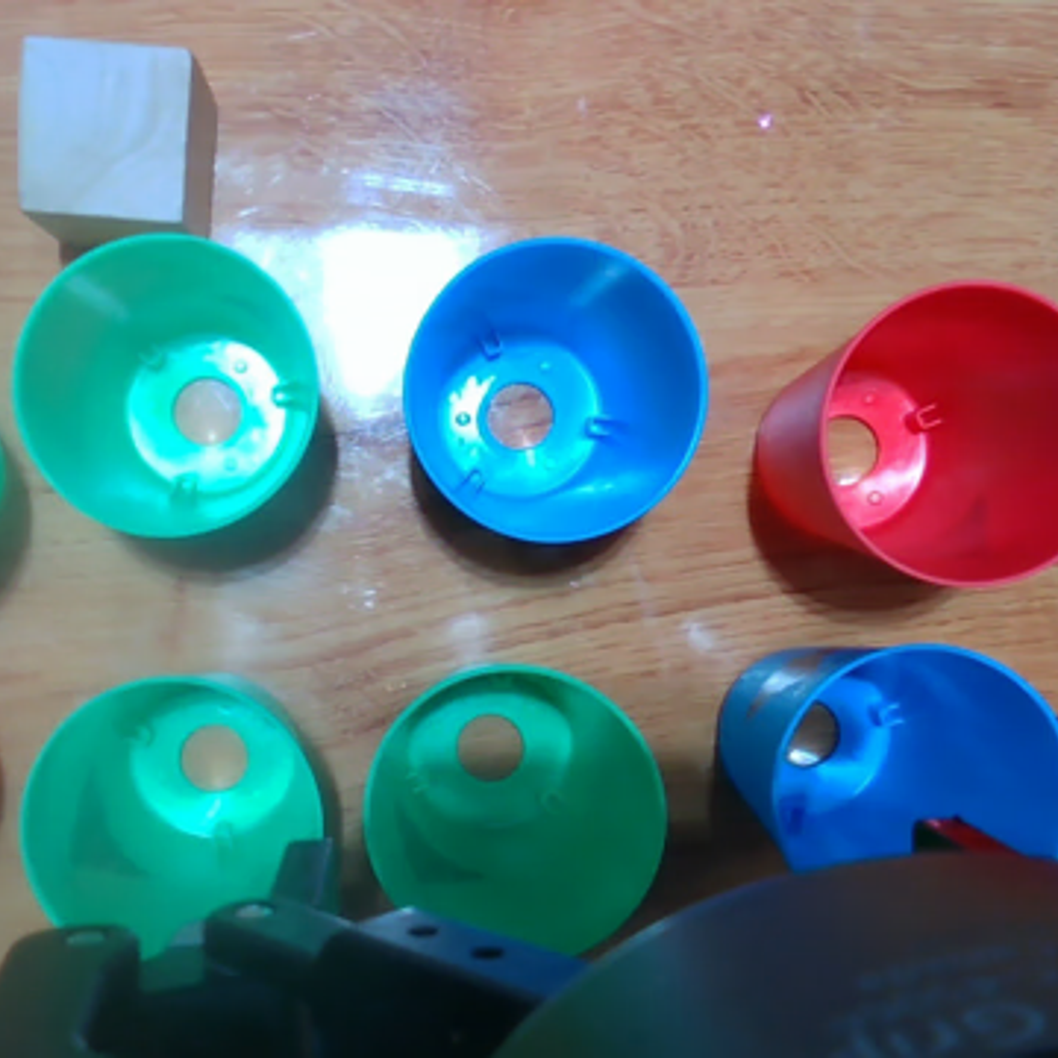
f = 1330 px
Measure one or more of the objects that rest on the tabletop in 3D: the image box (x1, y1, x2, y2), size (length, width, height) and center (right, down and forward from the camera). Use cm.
blue plastic cup: [403, 238, 708, 544], [7.7, 7.5, 8.5], [0.3, -3.6, 38.6] cm
green plastic cup: [15, 235, 320, 538], [7.8, 7.0, 8.4], [-10.0, -3.8, 37.6] cm

